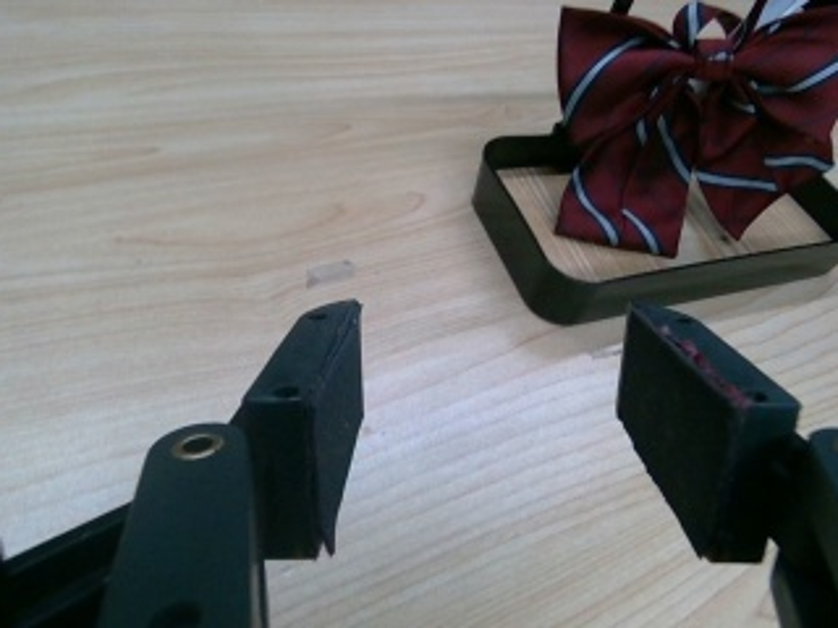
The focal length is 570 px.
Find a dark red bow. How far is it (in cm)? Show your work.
Position in the image: (713, 111)
Edges: (564, 128), (831, 128)
Span in the image = 831 - 564 = 267 px
Physical span: about 11.5 cm
Distance = focal length * physical span / span in the image = 570 * 11.5 / 267 = 24.6 cm
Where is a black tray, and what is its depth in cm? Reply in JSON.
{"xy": [566, 299], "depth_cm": 24.0}
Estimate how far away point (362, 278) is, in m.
0.250
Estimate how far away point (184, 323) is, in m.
0.219
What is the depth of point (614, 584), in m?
0.190
